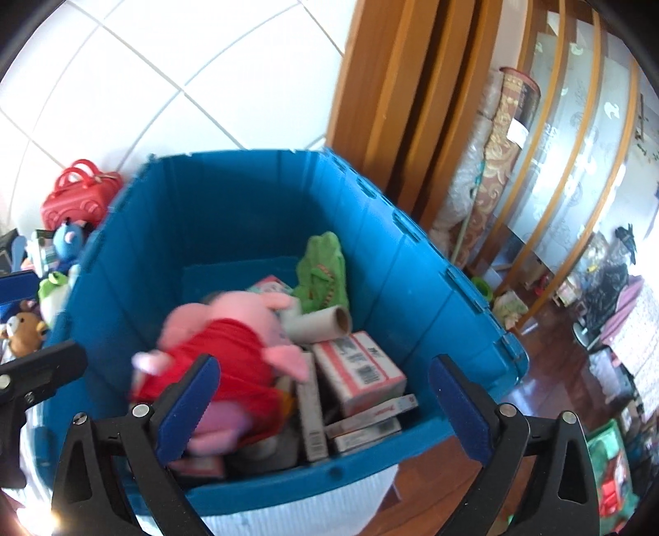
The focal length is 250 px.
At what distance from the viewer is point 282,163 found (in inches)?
21.01

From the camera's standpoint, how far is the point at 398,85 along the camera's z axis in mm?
545

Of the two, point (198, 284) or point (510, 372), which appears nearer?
point (510, 372)

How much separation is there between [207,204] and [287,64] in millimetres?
482

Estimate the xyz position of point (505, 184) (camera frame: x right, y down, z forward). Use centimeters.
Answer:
(86.8, -44.5, 90.3)

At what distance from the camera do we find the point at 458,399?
7.6cm

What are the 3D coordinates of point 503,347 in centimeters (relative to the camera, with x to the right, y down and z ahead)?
(18.2, 6.8, 20.0)

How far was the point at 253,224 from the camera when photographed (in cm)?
60.1

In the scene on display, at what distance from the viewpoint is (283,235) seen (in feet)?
2.154

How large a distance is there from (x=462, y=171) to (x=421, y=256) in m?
0.817

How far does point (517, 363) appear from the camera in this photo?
7.18 inches

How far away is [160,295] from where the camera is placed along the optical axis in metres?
0.385

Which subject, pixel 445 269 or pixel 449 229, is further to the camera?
pixel 449 229

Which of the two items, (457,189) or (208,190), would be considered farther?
(457,189)

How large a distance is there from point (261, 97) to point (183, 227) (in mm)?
439

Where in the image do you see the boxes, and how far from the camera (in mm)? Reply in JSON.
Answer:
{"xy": [358, 371], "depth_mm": 297}

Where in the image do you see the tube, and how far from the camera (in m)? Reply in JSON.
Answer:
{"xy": [319, 324], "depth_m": 0.332}

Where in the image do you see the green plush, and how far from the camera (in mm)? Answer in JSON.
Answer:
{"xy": [323, 270], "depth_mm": 499}

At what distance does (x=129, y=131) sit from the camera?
45.0 centimetres

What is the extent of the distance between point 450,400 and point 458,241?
120.6 cm
